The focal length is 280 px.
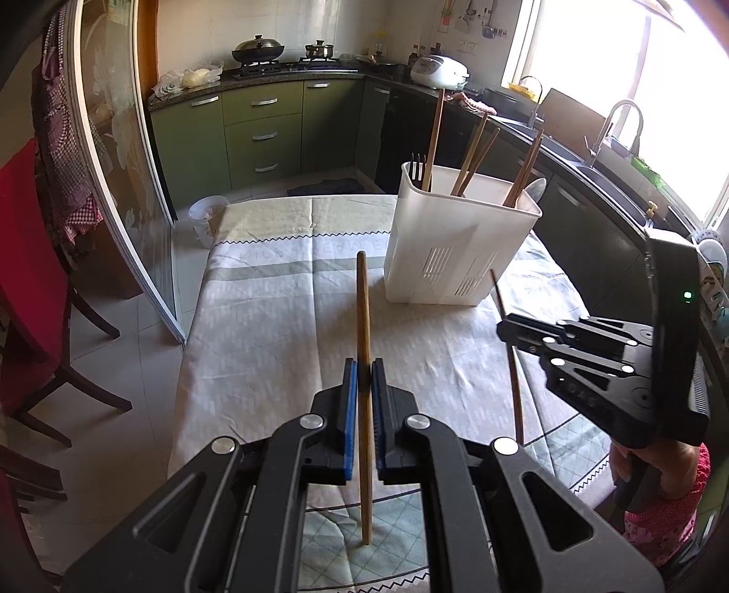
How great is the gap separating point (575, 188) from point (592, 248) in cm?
20.1

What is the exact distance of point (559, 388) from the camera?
4.76 inches

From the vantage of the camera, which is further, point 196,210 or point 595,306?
point 196,210

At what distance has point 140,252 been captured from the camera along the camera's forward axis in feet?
2.328

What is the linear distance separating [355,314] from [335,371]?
0.245 feet

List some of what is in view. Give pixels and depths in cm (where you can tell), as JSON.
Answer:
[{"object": "sink", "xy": [613, 189]}, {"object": "plain wooden chopstick", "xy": [363, 319], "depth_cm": 13.3}, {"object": "red chair", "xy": [27, 297]}, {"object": "glass sliding door", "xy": [114, 151]}, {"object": "white slotted utensil holder", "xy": [455, 246], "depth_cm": 26.0}]

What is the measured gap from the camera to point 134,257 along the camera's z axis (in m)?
0.610

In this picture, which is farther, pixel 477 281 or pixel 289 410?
pixel 477 281

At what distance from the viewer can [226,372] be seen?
0.256 metres

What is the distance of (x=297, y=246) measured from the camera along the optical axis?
1.242 ft

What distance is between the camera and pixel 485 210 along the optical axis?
22.2 cm

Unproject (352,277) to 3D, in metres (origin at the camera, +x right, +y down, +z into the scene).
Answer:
(-0.012, -0.028, 0.354)

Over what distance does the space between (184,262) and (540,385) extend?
4.962 ft

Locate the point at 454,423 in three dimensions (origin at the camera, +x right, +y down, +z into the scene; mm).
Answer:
(92, 124, 250)

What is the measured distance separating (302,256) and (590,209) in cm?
88.1

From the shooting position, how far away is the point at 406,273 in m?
0.293

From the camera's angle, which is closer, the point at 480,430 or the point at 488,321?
the point at 480,430

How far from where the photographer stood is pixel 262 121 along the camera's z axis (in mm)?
1269
